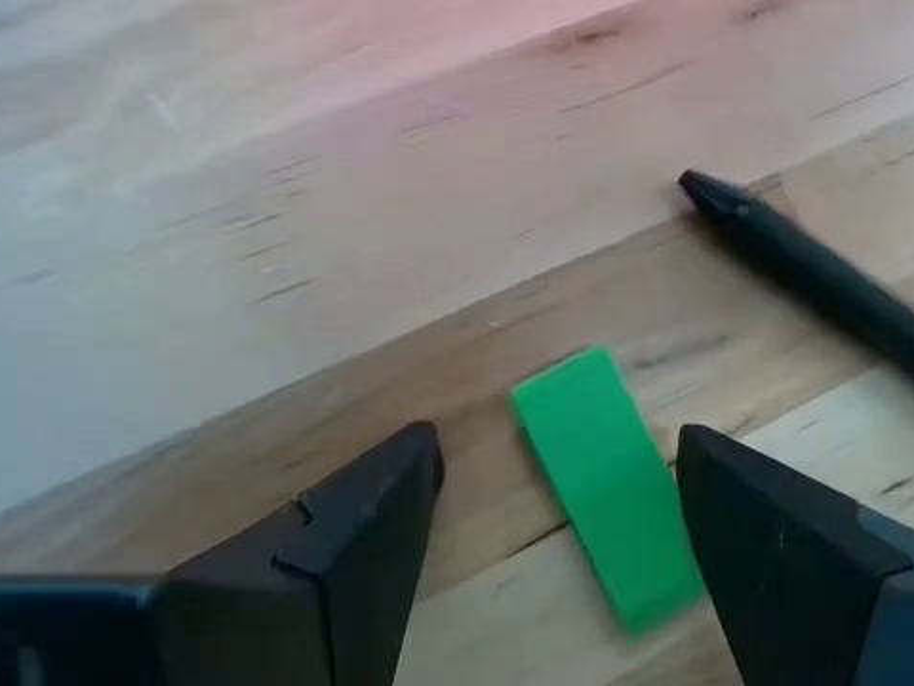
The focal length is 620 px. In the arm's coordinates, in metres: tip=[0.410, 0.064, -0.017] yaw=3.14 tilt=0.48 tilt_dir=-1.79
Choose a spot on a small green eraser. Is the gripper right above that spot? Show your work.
Small green eraser: at (591, 444)
Where the gripper would land: (565, 456)
Gap right in the picture ≈ 0.003 m
Gap up in the picture ≈ 0.002 m
Picture right, in the arm's axes = (cos(yaw), sin(yaw)) = (cos(3.14), sin(3.14)) = (-1.000, 0.002)
Picture up, in the arm's axes = (-sin(yaw), cos(yaw)) = (-0.002, -1.000)
Move = gap right × picture right + gap up × picture up = 0.003 × (-1.000, 0.002) + 0.002 × (-0.002, -1.000) = (-0.003, -0.002) m
New position = tip + move = (0.410, 0.064) + (-0.003, -0.002) = (0.407, 0.062) m
Length of the move = √((-0.003)² + (-0.002)²) = 0.004 m
Lined up (within 0.02 m)? 0.004 < 0.02, so yes
